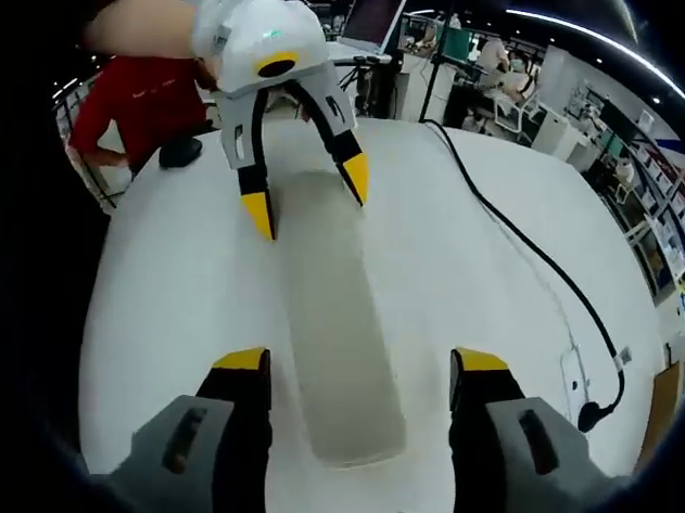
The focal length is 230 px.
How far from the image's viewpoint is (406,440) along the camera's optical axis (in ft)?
0.368

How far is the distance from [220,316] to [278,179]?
168mm

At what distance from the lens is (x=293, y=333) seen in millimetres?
156

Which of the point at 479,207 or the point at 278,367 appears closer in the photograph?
the point at 278,367

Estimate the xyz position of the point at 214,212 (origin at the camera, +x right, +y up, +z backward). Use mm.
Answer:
(-142, 48, -222)

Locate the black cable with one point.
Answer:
(537, 251)

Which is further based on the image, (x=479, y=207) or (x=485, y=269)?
(x=479, y=207)

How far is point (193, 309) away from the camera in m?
0.161

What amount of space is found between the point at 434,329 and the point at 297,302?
0.107m

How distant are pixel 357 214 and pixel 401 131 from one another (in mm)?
228

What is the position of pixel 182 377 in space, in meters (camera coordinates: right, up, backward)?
(-0.125, -0.095, -0.127)

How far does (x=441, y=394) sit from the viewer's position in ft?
0.428

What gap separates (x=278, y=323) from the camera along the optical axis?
0.160 meters

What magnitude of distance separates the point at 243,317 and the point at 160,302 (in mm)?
94

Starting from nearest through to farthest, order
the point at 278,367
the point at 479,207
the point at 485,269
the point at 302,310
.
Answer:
the point at 278,367
the point at 302,310
the point at 485,269
the point at 479,207

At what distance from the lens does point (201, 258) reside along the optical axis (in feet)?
0.619

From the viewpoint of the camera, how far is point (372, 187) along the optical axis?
0.250 meters

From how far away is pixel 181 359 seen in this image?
13.6 centimetres
